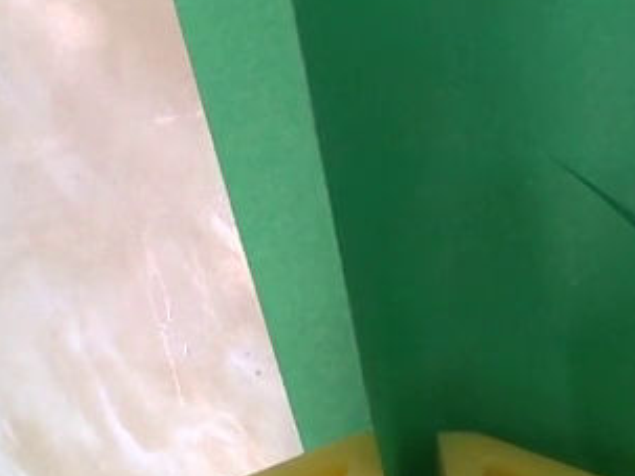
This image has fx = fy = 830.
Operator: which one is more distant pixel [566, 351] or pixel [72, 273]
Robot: Pixel [72, 273], it's more distant.
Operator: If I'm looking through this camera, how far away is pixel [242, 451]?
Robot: The camera is 10.8 centimetres from pixel [242, 451].
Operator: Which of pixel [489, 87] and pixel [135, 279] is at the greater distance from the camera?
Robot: Pixel [135, 279] is deeper.
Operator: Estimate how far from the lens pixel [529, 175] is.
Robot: Depth: 8.1 centimetres.
